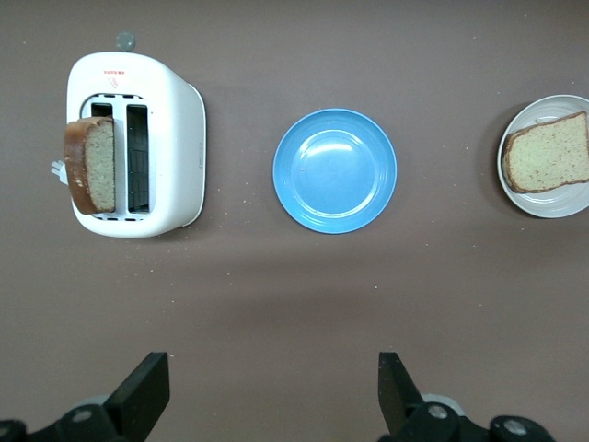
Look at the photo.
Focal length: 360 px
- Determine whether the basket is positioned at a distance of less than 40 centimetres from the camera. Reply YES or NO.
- I can't find the basket in this picture.
- Where in the image can you see the beige plate?
- [552, 203]
- Depth reading at the blue plate (cm)? Tell me briefly.
- Around 59 centimetres.
- Report the point-to-point distance between the white toaster at [170, 147] and pixel [25, 168]. (in cm) Tell me briefly.
- It's about 33 centimetres.
- How distant is pixel [30, 243] from pixel [99, 312] (cm)? Tell me briefly.
- About 16 centimetres apart.
